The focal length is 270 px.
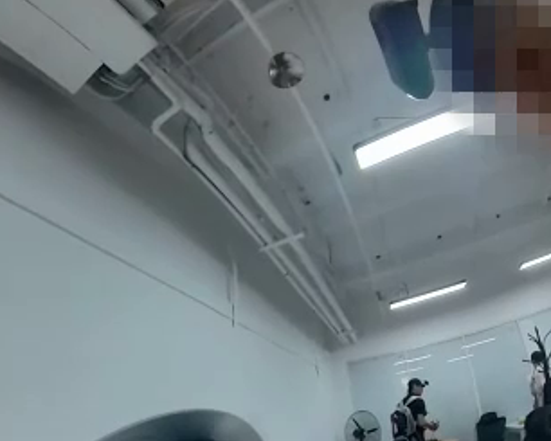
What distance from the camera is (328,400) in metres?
3.889

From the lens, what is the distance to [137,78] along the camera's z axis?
4.654 ft

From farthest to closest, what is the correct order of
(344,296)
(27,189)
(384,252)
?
(344,296) > (384,252) > (27,189)

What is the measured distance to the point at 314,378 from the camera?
353.5 cm

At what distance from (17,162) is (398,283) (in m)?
5.713

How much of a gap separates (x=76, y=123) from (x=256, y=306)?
2171mm

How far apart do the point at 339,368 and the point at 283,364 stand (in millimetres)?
2726

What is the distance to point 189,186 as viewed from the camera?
2.389 meters

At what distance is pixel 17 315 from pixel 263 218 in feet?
5.962

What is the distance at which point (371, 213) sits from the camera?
3812 millimetres

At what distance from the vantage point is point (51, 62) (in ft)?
3.416

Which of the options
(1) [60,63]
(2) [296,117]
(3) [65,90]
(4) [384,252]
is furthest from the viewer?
(4) [384,252]

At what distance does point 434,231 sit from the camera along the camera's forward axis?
4.208m

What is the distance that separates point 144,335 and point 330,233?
3290 mm

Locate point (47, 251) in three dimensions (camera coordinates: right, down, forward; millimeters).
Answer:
(-921, 73, 867)

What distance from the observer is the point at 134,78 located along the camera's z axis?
4.598ft

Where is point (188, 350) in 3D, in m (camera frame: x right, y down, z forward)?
(-0.491, 0.757, 1.416)

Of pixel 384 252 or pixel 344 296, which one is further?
pixel 344 296

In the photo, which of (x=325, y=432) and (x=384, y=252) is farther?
(x=384, y=252)

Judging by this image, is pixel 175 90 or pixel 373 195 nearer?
pixel 175 90

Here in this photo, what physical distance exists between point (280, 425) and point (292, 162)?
8.684ft

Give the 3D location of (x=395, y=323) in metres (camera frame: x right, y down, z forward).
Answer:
(2.378, 1.815, 5.064)

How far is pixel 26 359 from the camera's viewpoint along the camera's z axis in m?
0.579
